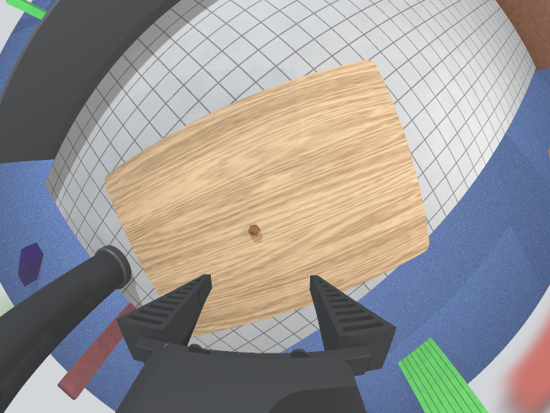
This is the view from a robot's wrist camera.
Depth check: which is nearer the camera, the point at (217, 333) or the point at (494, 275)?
the point at (217, 333)

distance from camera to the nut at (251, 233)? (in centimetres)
34.0 centimetres

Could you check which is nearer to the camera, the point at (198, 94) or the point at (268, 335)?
the point at (198, 94)

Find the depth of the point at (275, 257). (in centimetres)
35.4 centimetres

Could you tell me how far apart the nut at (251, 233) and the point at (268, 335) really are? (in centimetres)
21.6 centimetres

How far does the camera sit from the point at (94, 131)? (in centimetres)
31.1 centimetres

